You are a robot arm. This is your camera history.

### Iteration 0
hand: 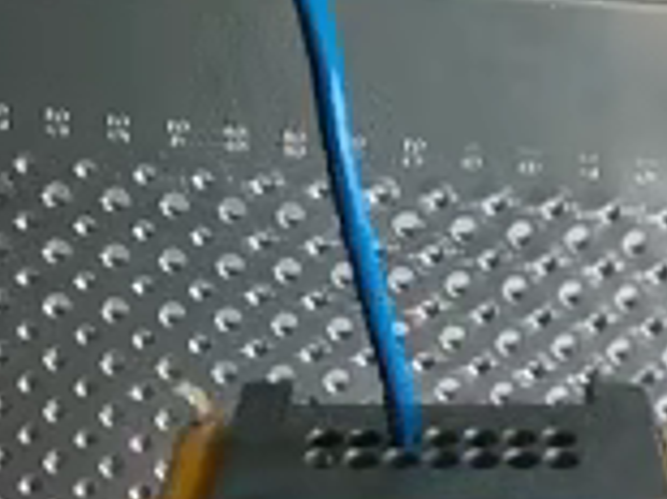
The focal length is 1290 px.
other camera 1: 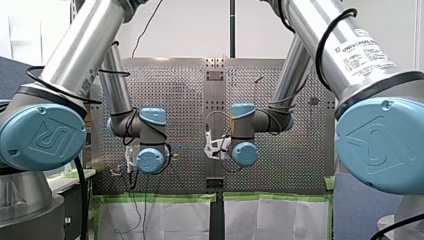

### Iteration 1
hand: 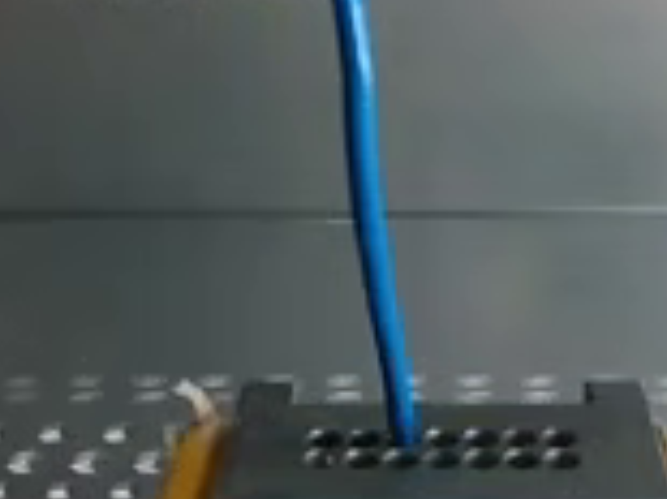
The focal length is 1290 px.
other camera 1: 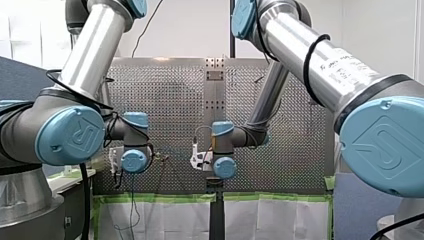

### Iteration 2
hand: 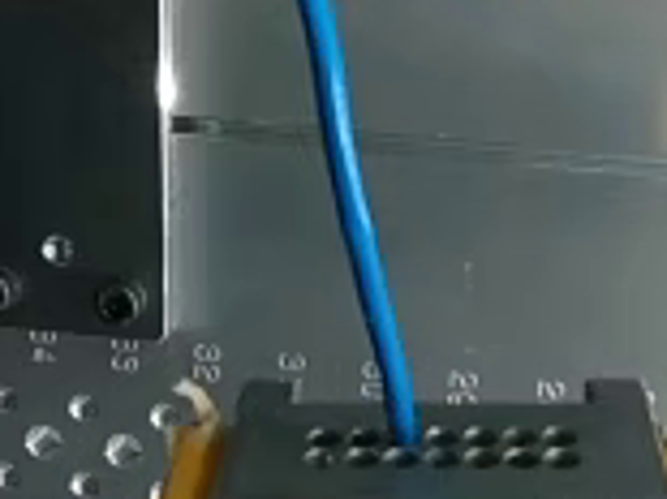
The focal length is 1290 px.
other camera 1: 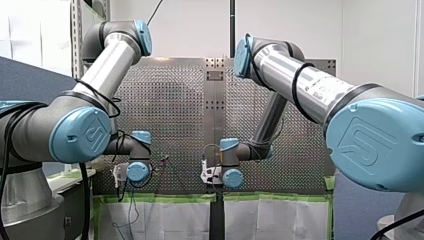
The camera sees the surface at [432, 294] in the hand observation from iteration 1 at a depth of 385 mm.
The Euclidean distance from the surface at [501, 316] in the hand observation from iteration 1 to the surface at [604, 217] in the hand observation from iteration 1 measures 43 mm.
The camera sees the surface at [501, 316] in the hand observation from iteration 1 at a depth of 385 mm.
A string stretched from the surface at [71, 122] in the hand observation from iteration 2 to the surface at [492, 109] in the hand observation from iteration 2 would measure 92 mm.
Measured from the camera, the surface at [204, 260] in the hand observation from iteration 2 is 296 mm away.
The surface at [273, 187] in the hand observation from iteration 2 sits 288 mm from the camera.
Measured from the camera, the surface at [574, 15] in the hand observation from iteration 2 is 264 mm away.
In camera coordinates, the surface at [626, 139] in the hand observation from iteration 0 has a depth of 433 mm.
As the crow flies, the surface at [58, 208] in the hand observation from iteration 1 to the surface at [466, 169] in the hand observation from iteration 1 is 121 mm.
